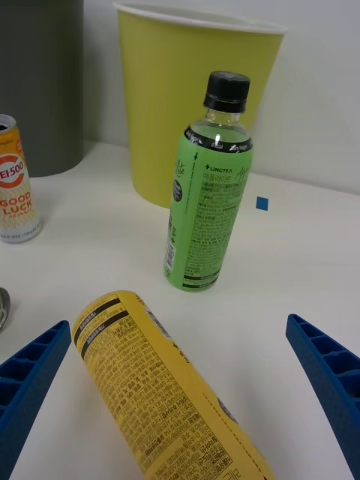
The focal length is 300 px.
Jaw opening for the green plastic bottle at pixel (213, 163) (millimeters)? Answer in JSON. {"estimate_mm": 59}
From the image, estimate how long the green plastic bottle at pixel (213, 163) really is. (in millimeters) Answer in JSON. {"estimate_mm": 205}
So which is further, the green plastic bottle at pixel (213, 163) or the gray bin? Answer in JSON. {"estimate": "gray bin"}
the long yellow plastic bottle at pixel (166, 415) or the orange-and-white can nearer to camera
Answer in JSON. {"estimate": "long yellow plastic bottle"}
